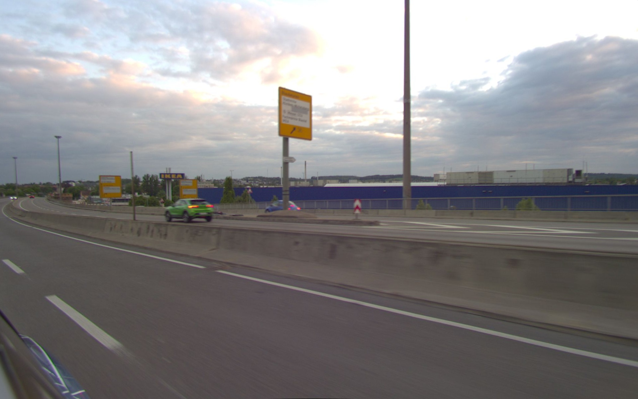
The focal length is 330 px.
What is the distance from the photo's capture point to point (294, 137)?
71.0ft

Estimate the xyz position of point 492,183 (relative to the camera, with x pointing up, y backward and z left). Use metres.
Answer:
(2.78, -62.33, -33.49)

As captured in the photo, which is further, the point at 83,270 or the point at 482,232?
the point at 482,232

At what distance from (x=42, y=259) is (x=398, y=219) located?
21220 millimetres

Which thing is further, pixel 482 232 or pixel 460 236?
pixel 482 232

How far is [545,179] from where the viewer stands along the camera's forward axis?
5707 centimetres

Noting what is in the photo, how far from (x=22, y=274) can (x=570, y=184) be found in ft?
221

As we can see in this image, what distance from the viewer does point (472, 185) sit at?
64771mm

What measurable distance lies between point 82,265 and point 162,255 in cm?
201

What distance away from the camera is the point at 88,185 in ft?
169

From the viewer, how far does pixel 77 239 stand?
16573 millimetres

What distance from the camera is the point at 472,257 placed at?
16.3ft

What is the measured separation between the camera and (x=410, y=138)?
30740 millimetres

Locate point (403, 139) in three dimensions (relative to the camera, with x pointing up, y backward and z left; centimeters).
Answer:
(530, -3093, -838)

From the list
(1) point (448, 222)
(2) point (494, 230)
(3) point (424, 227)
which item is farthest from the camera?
(1) point (448, 222)

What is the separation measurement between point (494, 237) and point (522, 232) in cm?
306

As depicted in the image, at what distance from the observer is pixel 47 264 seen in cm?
941

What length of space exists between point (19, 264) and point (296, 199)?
69.6 m

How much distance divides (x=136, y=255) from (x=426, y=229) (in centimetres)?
1214

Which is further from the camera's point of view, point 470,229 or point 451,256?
point 470,229

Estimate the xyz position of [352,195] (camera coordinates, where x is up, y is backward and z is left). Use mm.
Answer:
(581, -68626, -7895)

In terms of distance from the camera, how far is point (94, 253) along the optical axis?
37.3 feet

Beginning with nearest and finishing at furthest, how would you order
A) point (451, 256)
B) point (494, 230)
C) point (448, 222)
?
point (451, 256) → point (494, 230) → point (448, 222)
